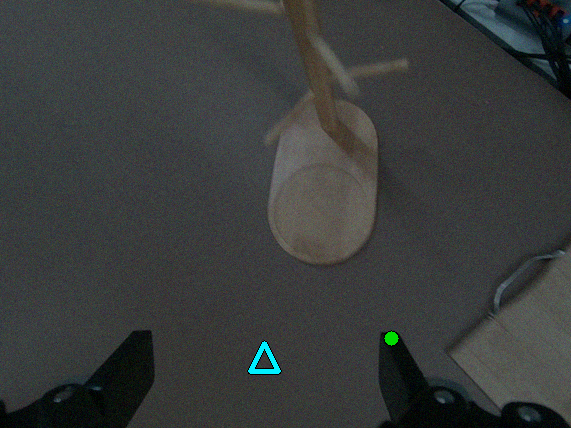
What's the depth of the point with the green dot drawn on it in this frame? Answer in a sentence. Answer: The point with the green dot drawn on it has a depth from the camera of 0.141 metres.
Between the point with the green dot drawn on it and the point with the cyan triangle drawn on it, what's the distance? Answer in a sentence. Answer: The segment joining the point with the green dot drawn on it and the point with the cyan triangle drawn on it has a length of 0.382 metres.
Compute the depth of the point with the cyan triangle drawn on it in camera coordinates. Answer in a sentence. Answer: In this image, the depth of the point with the cyan triangle drawn on it is roughly 0.491 metres.
